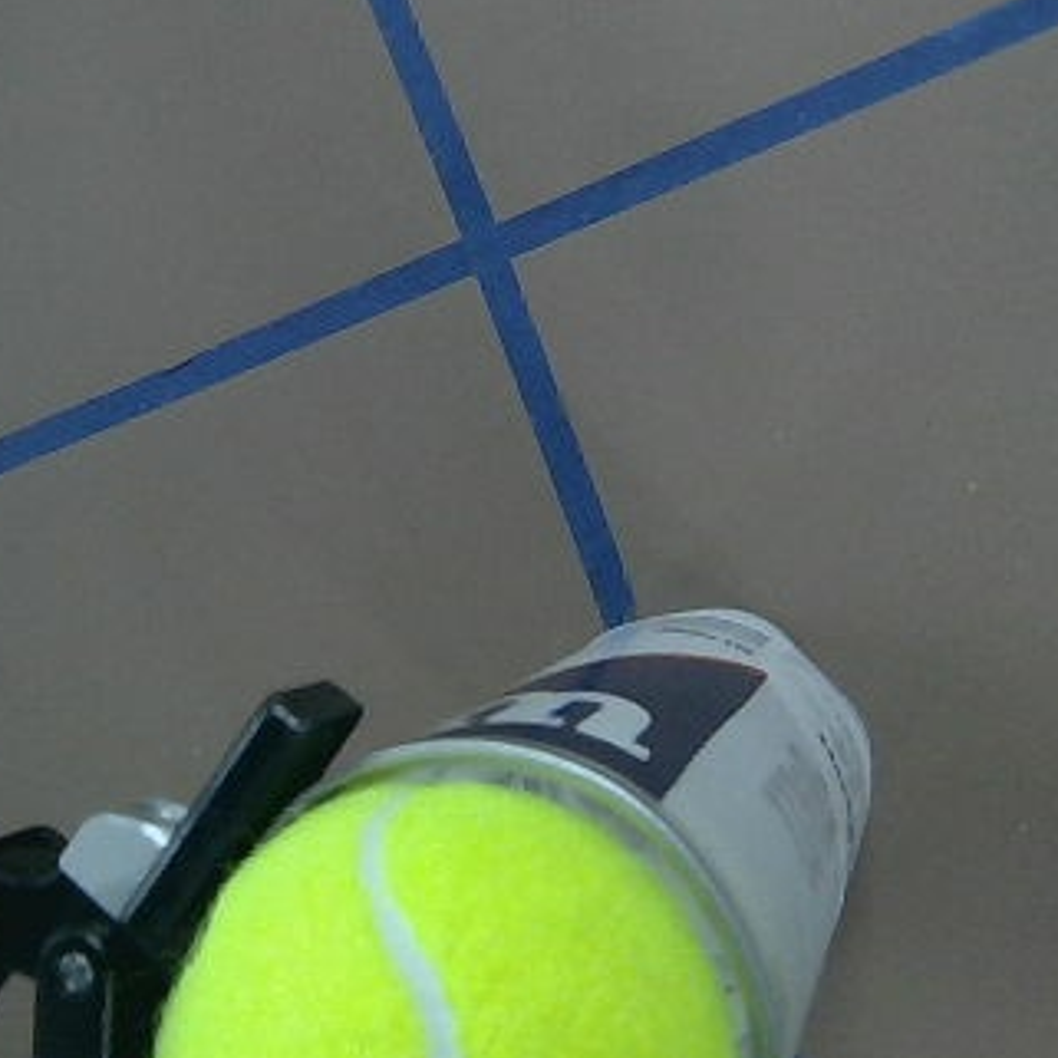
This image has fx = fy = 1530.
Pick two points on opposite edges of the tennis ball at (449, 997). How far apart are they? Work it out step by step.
Real size ≈ 5.4 cm
Edge pixels: (173, 997), (730, 997)
Size in pixels = 730 − 173 = 557 px
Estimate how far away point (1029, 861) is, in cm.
35.6
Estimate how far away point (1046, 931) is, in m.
0.355
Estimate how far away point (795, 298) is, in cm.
37.6
